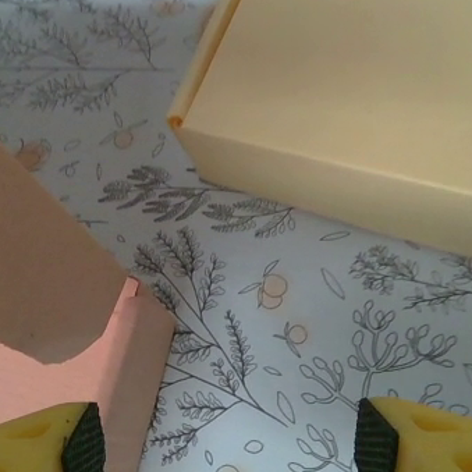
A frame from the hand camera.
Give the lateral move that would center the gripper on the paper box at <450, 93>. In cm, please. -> Right 7.2 cm
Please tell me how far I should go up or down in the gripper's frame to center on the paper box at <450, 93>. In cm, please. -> Up 3.4 cm
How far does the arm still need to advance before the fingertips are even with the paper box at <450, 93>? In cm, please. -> 10.5 cm
